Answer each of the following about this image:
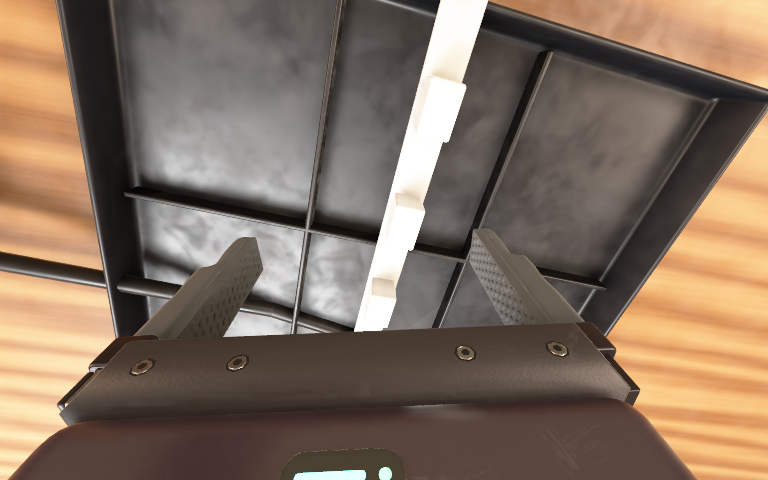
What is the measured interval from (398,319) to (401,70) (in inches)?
9.70

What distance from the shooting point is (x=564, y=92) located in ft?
0.823

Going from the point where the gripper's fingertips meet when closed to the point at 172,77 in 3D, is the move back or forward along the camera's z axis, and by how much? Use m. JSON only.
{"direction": "forward", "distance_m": 0.075}

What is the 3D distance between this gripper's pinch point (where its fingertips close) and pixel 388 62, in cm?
16.1

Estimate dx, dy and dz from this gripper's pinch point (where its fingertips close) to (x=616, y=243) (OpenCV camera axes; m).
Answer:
(0.246, -0.001, 0.150)

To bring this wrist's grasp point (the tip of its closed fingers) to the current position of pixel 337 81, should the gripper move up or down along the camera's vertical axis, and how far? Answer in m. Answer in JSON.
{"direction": "up", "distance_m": 0.129}

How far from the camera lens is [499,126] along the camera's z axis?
0.261 m

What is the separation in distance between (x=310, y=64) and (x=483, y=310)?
0.961 ft

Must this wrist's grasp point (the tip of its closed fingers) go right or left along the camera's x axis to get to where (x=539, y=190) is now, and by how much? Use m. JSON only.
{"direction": "right", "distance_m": 0.154}

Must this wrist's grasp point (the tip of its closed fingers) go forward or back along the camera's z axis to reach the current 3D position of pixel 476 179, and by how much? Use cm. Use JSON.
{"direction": "forward", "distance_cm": 11.7}

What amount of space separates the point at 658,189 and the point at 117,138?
1.551 feet

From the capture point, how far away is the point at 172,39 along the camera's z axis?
0.227 m

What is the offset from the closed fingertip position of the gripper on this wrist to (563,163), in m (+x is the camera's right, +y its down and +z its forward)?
(0.170, -0.073, 0.113)

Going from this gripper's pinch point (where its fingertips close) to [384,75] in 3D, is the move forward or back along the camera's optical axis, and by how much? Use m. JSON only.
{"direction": "forward", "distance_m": 0.078}

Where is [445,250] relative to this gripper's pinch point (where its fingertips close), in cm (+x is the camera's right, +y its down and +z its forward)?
(7.0, 0.5, 14.0)

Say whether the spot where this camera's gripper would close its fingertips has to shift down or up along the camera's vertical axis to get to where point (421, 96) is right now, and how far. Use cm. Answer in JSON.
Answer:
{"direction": "up", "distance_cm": 10.1}

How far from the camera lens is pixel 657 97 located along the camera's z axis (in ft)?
0.836

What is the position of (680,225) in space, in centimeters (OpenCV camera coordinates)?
(25.4, -1.2, 26.5)

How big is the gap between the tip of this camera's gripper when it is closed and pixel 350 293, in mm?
177

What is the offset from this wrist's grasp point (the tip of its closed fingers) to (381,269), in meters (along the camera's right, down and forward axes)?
(0.007, 0.022, 0.116)
